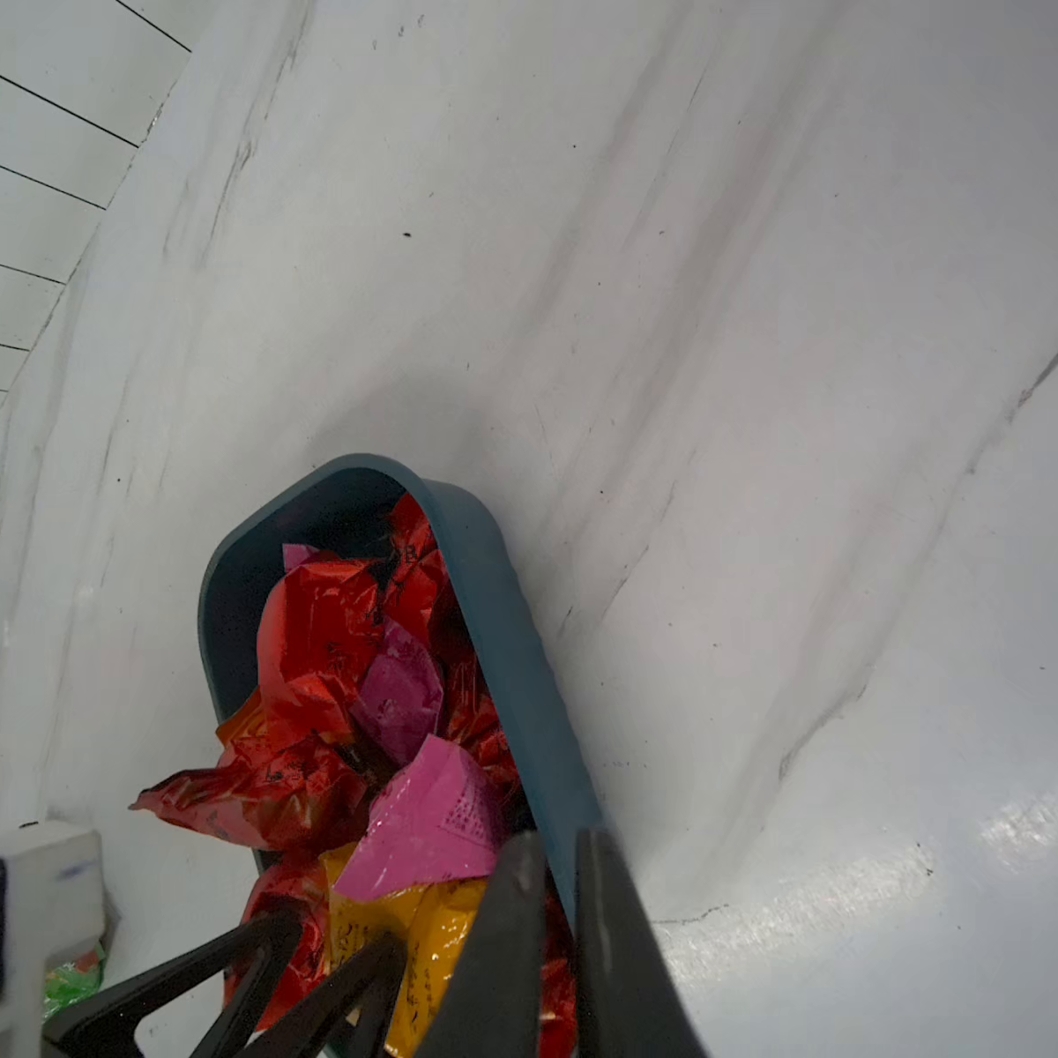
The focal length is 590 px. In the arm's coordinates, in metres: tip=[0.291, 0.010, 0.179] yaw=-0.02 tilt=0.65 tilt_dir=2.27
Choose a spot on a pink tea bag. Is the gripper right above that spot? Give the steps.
Pink tea bag: at (431, 839)
Going straight down, the gripper lands at: (744, 669)
Offset right in the image ≈ -0.087 m
Offset up in the image ≈ -0.046 m
Image right, in the arm's axes = (cos(yaw), sin(yaw)) = (cos(-0.02), sin(-0.02)) = (1.000, -0.020)
Image up, in the arm's axes = (-sin(yaw), cos(yaw)) = (0.020, 1.000)
Move = offset right × image right + offset up × image up = -0.087 × (1.000, -0.020) + (-0.046) × (0.020, 1.000) = (-0.088, -0.044) m
Goal = tip + move = (0.291, 0.010) + (-0.088, -0.044) = (0.203, -0.034) m
Distance to move = √((-0.088)² + (-0.044)²) = 0.098 m
Lined up (within 0.02 m)? 0.098 ≥ 0.02, so no
